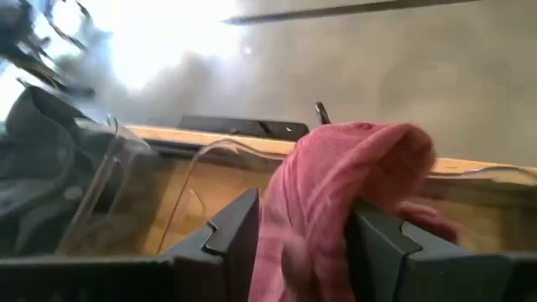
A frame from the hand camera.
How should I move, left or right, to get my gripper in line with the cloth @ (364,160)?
Right
